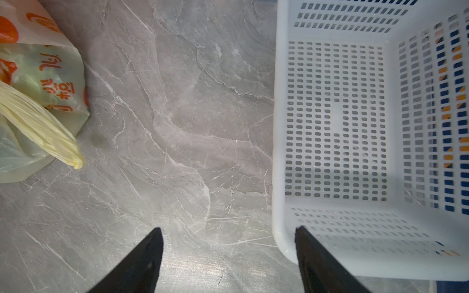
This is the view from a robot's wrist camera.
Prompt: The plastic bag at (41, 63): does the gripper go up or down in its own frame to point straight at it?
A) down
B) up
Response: B) up

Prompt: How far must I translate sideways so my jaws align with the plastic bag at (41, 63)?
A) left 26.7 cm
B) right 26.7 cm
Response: A) left 26.7 cm

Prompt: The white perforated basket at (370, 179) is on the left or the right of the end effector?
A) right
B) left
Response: A) right

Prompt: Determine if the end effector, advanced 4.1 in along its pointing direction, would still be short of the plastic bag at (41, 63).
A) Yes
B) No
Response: A) Yes

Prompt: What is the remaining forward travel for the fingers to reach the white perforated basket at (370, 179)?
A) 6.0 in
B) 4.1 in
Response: A) 6.0 in

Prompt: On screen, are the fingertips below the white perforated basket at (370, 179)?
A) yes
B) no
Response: A) yes

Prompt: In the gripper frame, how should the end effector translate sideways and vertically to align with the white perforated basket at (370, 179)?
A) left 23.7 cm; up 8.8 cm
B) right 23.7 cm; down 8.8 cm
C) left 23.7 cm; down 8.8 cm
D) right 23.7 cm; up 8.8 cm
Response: B) right 23.7 cm; down 8.8 cm

